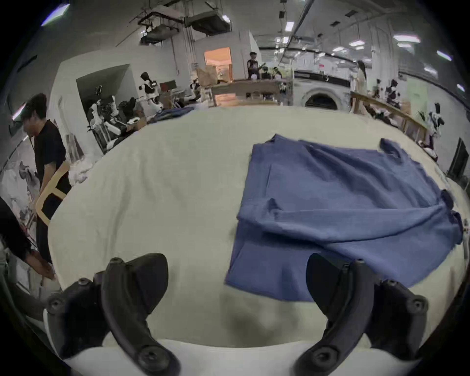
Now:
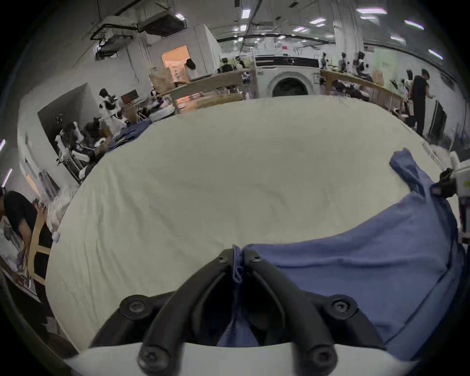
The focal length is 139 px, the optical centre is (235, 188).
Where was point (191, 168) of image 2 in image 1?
[234, 138]
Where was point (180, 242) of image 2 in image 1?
[220, 175]
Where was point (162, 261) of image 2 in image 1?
[201, 186]
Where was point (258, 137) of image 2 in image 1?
[289, 129]
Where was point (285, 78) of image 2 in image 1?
[318, 93]
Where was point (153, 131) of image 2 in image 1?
[196, 114]
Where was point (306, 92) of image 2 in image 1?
[336, 110]
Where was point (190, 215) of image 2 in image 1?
[231, 161]
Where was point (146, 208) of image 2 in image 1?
[191, 156]
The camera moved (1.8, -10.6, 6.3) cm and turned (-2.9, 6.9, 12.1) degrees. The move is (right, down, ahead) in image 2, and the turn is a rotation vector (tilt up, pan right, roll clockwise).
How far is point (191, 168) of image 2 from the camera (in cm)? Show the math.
Match in image 1: (234, 138)
Lens distortion: small
With the camera's turn undone = (234, 138) rotated by (2.9, -6.9, -12.1) degrees = (205, 132)
Parallax in y = 132 - 168 = -36 px
Pixels from centre = 132 - 188 = -56 px
Depth = (focal length * move down - pixels from centre * move ahead) / parallax = (139 * (-10.6) - (-56) * 6.3) / (-36) = (-1473.4 - (-352.8)) / (-36) = -1120.6 / (-36) = 31.1 cm
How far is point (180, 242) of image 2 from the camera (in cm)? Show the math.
Match in image 1: (220, 175)
Lens distortion: too large to triangulate
Estimated depth: about 18.6 cm
